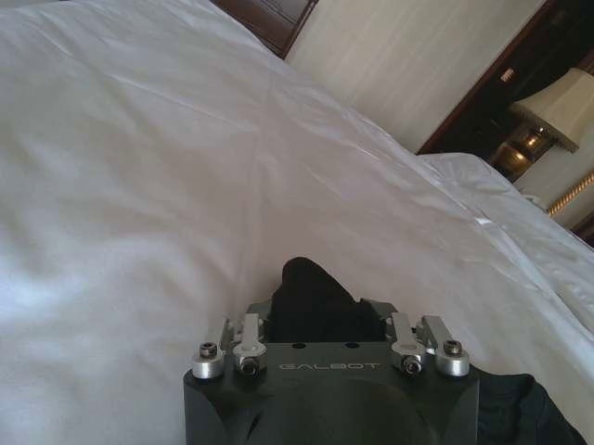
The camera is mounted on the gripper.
(1) Less than 5 metres between the lens and the spot at pixel <300, 19>?
Solution: Yes.
(2) If I'm looking through this camera, how far away is the spot at pixel <532, 187>?
Solution: 2.227 metres.
(3) Give the 3D distance separating the spot at pixel <385, 209> and the spot at pixel <406, 106>.
Solution: 2.993 metres.
(4) What's the depth to the spot at pixel <537, 245>?
Solution: 0.941 metres.
